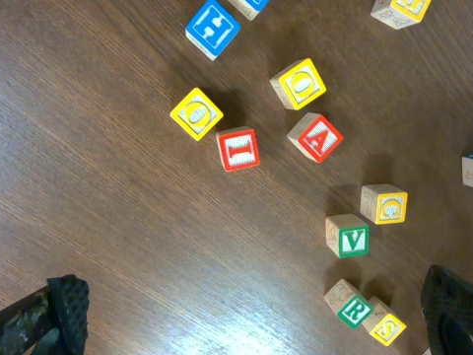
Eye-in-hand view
1. Does the yellow-faced cube at pixel (197, 114) measure less than 5.9 centimeters from side to side? (Y/N)
Y
